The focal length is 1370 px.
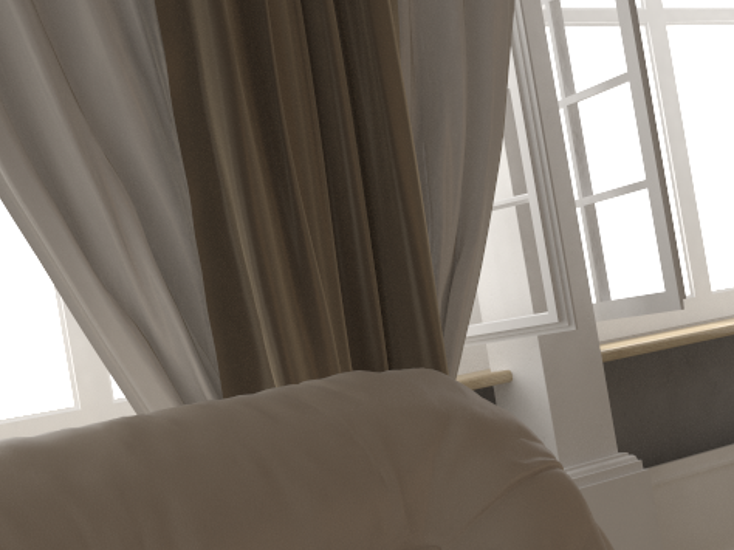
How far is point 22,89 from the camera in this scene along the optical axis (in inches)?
92.1

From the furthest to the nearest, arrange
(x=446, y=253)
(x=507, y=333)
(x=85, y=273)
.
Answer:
(x=507, y=333)
(x=446, y=253)
(x=85, y=273)

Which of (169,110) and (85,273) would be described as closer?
(85,273)

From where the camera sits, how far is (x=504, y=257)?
3.41m

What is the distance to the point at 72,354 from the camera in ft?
10.4

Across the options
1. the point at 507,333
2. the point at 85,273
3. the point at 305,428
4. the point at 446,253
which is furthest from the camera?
the point at 507,333

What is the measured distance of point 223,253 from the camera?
241 cm

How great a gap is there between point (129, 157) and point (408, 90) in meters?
0.61

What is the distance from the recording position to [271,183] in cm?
245

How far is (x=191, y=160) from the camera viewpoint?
2393mm

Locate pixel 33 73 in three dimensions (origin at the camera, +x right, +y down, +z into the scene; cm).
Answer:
(-55, -33, 231)

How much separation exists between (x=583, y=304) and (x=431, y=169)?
84 cm

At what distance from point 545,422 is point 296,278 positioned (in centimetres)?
114

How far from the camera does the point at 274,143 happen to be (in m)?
2.46

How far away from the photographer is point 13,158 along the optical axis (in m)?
2.28

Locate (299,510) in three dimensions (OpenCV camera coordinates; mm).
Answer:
(-80, 281, 1630)

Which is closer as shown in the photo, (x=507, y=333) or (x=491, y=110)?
(x=491, y=110)

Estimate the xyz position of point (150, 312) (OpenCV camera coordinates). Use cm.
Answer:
(-37, 6, 238)

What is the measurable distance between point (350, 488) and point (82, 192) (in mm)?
899

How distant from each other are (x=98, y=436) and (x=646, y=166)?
6.76 feet

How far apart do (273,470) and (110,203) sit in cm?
85

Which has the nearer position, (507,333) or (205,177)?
(205,177)

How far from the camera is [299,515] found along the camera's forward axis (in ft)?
5.34
